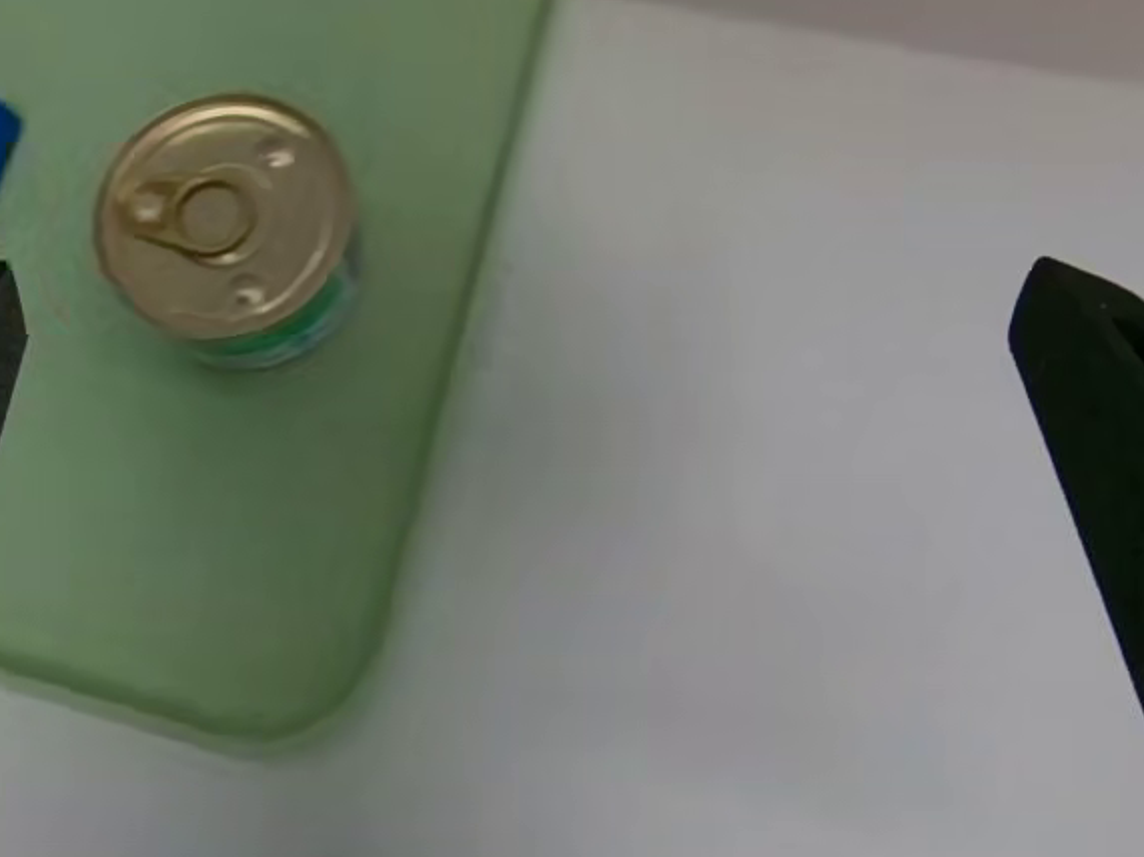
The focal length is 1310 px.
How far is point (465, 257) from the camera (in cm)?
35.3
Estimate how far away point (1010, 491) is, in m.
0.321
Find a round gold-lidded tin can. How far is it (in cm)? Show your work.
Pixel: (225, 197)
Endpoints: (225, 97), (225, 365)
Span in pixels = 365 - 97 = 268 px
Physical span ~ 6.9 cm
Distance from the camera = focal length * physical span / span in pixels = 1310 * 6.9 / 268 = 33.7 cm
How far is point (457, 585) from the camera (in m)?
0.330
